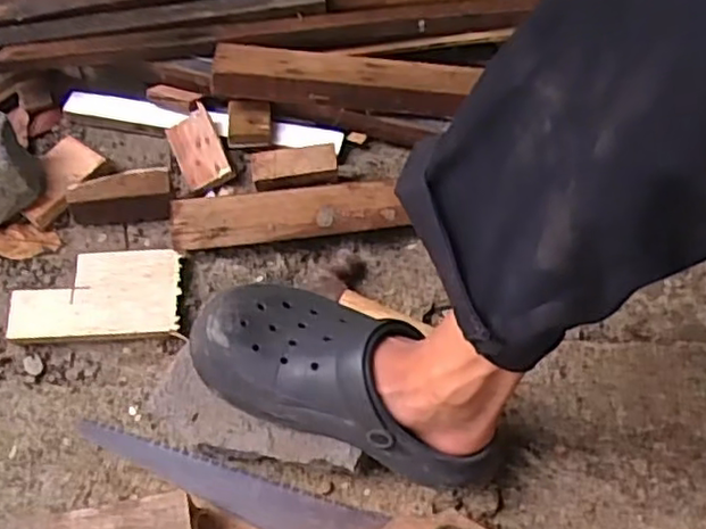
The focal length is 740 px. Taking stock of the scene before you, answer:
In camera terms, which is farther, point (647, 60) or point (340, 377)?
point (340, 377)

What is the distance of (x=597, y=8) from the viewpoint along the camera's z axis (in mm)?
361

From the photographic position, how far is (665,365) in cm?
76.2

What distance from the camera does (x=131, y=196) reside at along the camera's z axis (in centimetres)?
80.2

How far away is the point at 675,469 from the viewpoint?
717 mm

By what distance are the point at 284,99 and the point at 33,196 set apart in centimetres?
30.0

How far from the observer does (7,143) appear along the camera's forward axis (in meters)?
0.800

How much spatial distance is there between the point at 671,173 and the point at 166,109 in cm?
66.9

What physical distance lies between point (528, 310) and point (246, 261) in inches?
16.65

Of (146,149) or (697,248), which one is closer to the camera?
(697,248)

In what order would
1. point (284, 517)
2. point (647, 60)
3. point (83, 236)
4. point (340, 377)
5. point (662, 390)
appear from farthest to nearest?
point (83, 236) > point (662, 390) > point (284, 517) > point (340, 377) > point (647, 60)

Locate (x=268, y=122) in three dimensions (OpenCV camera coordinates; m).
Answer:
(-0.099, -0.167, 0.863)

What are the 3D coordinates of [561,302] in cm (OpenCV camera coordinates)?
(12.8, 2.3, 45.9)

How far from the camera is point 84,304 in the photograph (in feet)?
2.518

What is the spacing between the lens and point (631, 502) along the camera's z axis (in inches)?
27.50

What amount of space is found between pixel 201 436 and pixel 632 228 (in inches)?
16.12

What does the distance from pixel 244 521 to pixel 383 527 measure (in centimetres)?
12.6

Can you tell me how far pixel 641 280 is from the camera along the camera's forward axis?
418 millimetres

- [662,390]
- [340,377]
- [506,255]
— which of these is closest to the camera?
[506,255]

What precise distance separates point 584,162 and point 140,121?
64.7 cm

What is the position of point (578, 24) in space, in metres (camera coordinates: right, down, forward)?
(0.113, -0.120, 0.374)

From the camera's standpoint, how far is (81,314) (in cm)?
76.1

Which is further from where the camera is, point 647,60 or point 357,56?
point 357,56
